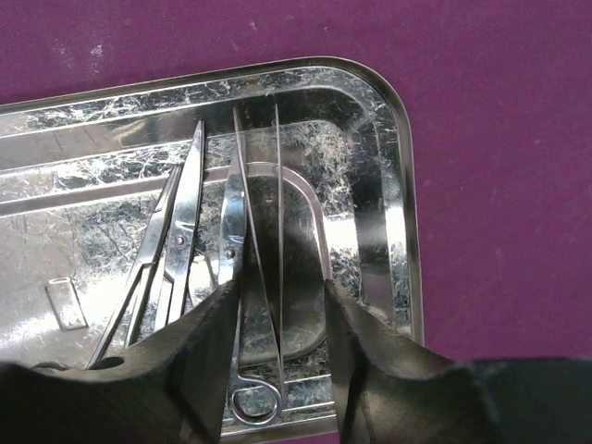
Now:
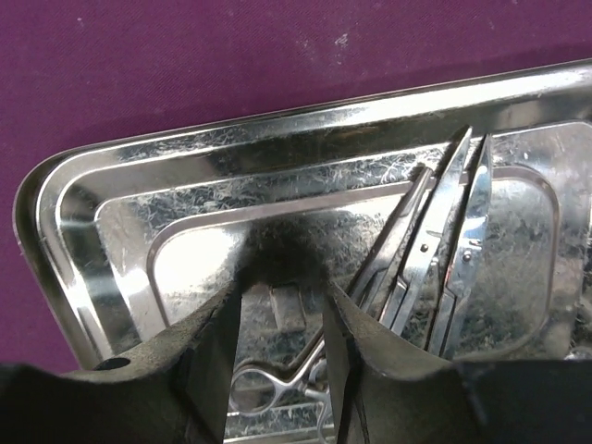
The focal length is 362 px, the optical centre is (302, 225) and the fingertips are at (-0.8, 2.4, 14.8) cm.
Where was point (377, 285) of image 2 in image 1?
[146, 279]
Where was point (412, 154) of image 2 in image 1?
[164, 150]
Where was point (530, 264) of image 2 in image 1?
[300, 260]
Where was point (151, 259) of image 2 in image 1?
out of view
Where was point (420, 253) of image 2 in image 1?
[179, 247]
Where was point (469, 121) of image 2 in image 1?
[214, 120]
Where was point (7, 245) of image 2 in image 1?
out of view
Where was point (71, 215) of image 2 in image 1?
out of view
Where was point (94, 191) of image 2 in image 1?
out of view
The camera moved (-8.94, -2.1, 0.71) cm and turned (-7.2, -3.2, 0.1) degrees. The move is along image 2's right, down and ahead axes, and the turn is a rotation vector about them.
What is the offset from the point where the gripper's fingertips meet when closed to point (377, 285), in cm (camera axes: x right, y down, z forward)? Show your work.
Same point in image 1: (146, 279)
Lens distortion: small
Without the rotation = (146, 279) rotated by (7.2, 3.2, -0.1) degrees = (171, 233)
Disparity in x = 171 - 377 = -206 px
Pixels from centre = 171 - 302 = -131 px
Depth = (focal length · move right - pixels from centre · move ahead) / disparity = (362 · (-8.94) - (-131) · 0.71) / (-206) = (-3236.28 - (-93.01)) / (-206) = -3143.27 / (-206) = 15.3 cm
Right of the camera = (x - centre x) · depth / focal length = (377 - 302) · 15.3 / 362 = 3.2 cm
Down from the camera = (y - centre y) · depth / focal length = (285 - 225) · 15.3 / 362 = 2.5 cm
From the fingertips = (right, down, depth) - fingertips = (3.2, 2.5, 15.3) - (-0.8, 2.4, 14.8) = (4.0, 0.1, 0.5) cm
Is that point where the fingertips would close? maybe
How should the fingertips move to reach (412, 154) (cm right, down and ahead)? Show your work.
Same point in image 1: (164, 150)
Lens distortion: small
Without the rotation = (164, 150) rotated by (7.2, 3.2, -0.1) degrees = (182, 103)
Disparity in x = 182 - 412 = -230 px
Pixels from centre = 182 - 302 = -120 px
Depth = (focal length · move right - pixels from centre · move ahead) / disparity = (362 · (-8.94) - (-120) · 0.71) / (-230) = (-3236.28 - (-85.2)) / (-230) = -3151.08 / (-230) = 13.7 cm
Right of the camera = (x - centre x) · depth / focal length = (412 - 302) · 13.7 / 362 = 4.2 cm
Down from the camera = (y - centre y) · depth / focal length = (154 - 225) · 13.7 / 362 = -2.7 cm
From the fingertips = (right, down, depth) - fingertips = (4.2, -2.7, 13.7) - (-0.8, 2.4, 14.8) = (5.0, -5.1, -1.1) cm
Is that point where the fingertips would close? no
